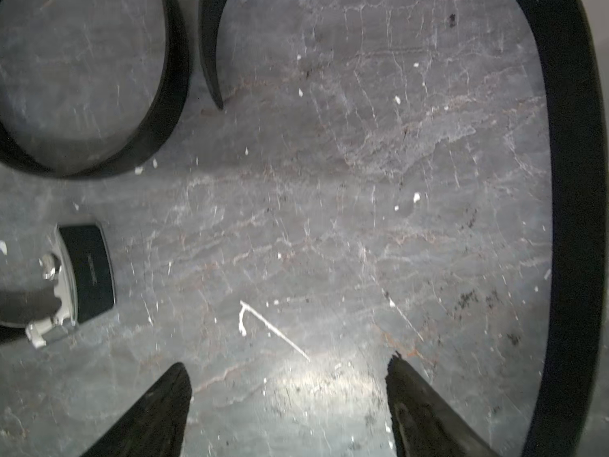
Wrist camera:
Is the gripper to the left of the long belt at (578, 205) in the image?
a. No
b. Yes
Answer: b.
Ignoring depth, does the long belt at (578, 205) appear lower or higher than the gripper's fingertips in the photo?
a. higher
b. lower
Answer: a.
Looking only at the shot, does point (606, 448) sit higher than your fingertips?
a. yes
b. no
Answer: b.
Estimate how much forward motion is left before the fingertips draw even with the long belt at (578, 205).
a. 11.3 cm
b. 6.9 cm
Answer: a.
